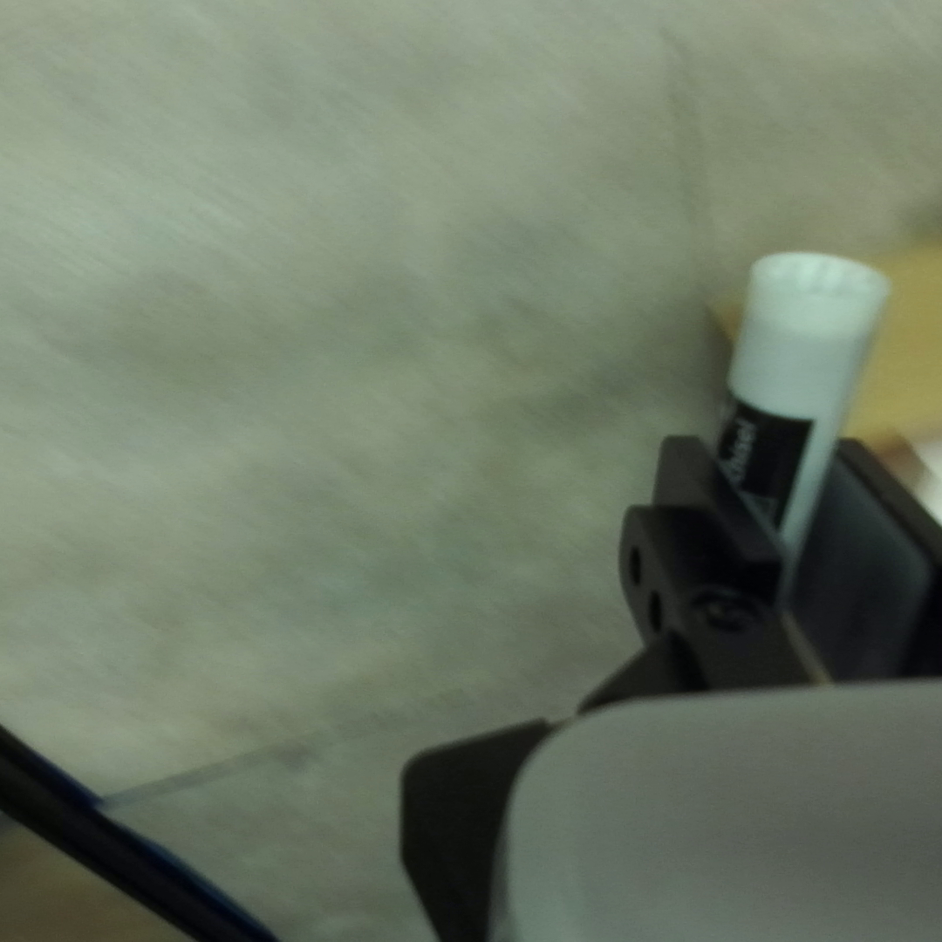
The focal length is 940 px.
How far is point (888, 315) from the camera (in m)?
0.241
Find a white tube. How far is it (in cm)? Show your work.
Position in the image: (815, 292)
Opposite edges: (728, 376), (845, 416)
Apparent size = sqrt((845 - 728)^2 + (416 - 376)^2) = 124 px
True size: about 1.8 cm
Distance = focal length * true size / apparent size = 940 * 1.8 / 124 = 13.6 cm
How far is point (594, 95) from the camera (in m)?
0.227
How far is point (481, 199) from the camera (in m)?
0.244
